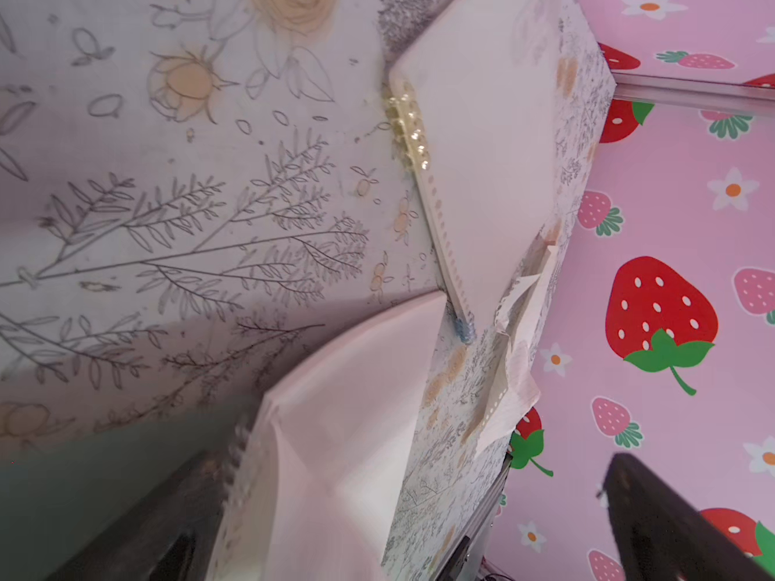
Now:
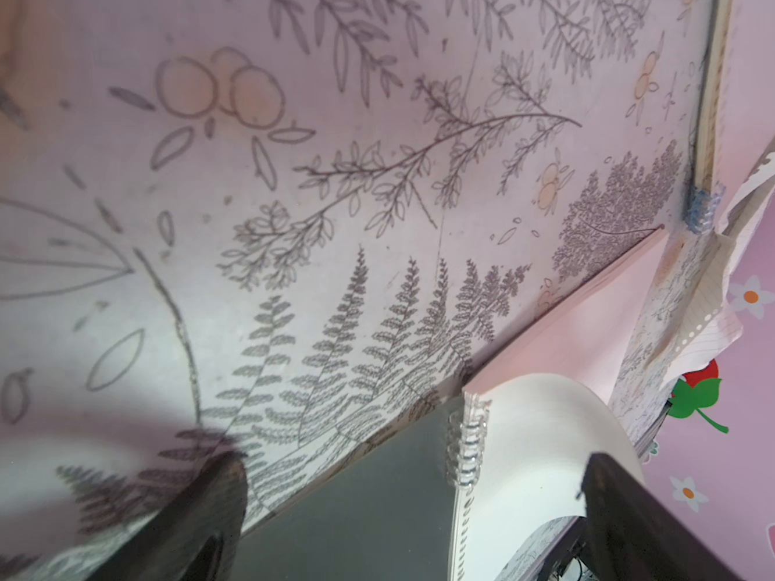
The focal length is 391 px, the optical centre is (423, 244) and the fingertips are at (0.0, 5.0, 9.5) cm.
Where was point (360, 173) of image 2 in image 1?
[117, 426]
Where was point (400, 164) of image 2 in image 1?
[154, 408]
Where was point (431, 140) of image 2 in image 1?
[181, 384]
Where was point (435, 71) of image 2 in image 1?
[177, 349]
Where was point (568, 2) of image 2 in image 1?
[288, 273]
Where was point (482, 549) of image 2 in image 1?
out of view
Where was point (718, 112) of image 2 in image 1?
[452, 275]
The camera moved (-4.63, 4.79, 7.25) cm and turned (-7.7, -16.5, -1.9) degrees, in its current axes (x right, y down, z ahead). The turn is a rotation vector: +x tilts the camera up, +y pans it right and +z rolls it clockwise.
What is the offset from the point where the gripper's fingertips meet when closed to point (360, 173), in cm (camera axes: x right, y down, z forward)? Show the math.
Same point in image 1: (117, 426)
Lens distortion: small, but non-square pixels can throw off triangulation
Depth by eye ~ 8.4 cm
Right of the camera = (x - centre x) * depth / focal length = (360 - 423) * 8.4 / 391 = -1.4 cm
Down from the camera = (y - centre y) * depth / focal length = (173 - 244) * 8.4 / 391 = -1.5 cm
Offset = (right, down, depth) - fingertips = (-1.4, -1.5, 8.4) - (0.0, 5.0, 9.5) = (-1.4, -6.5, -1.1) cm
Would closing now pinch that exact spot? no
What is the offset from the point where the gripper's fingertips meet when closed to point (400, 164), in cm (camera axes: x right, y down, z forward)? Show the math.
Same point in image 1: (154, 408)
Lens distortion: small, but non-square pixels can throw off triangulation
Depth by eye ~ 9.0 cm
Right of the camera = (x - centre x) * depth / focal length = (400 - 423) * 9.0 / 391 = -0.5 cm
Down from the camera = (y - centre y) * depth / focal length = (164 - 244) * 9.0 / 391 = -1.8 cm
Offset = (right, down, depth) - fingertips = (-0.5, -1.8, 9.0) - (0.0, 5.0, 9.5) = (-0.5, -6.8, -0.5) cm
Would closing now pinch that exact spot? no
